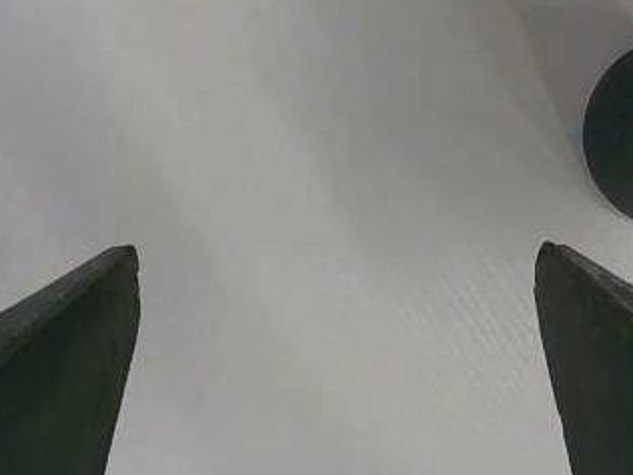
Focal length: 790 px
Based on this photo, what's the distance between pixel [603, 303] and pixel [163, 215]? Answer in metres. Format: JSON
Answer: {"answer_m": 0.286}
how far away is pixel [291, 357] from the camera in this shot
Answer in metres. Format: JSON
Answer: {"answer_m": 0.382}
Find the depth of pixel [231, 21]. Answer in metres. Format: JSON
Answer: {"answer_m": 0.359}
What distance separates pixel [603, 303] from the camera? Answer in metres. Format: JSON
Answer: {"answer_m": 0.112}
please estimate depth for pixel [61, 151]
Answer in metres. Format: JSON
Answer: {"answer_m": 0.370}
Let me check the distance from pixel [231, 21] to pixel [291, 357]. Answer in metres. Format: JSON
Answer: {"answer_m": 0.162}
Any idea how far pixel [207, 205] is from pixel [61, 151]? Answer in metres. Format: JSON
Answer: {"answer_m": 0.073}
